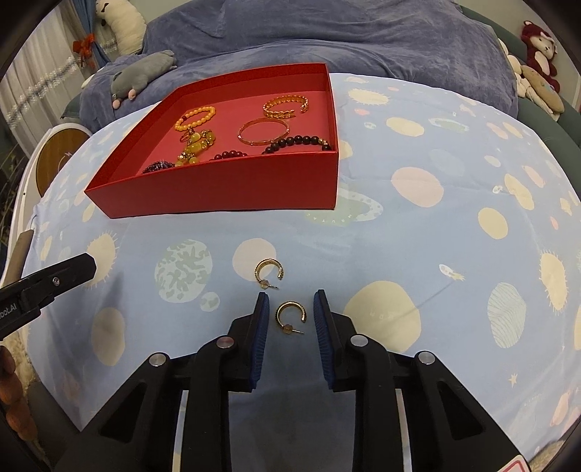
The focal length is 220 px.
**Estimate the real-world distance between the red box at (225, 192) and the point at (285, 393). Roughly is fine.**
5 in

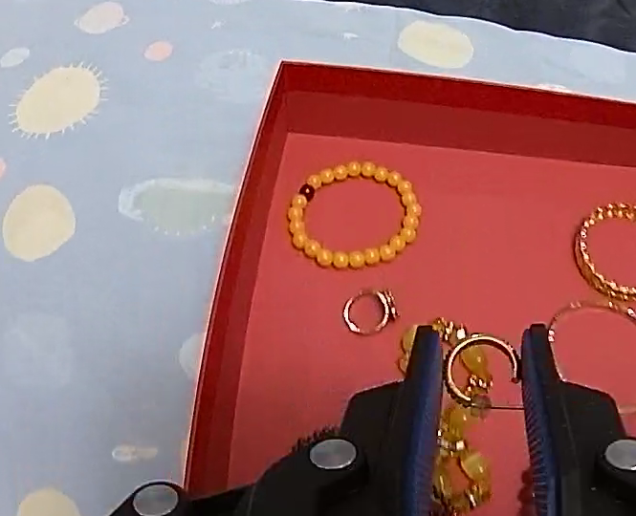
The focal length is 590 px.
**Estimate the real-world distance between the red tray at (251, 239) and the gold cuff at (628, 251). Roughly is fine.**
7 in

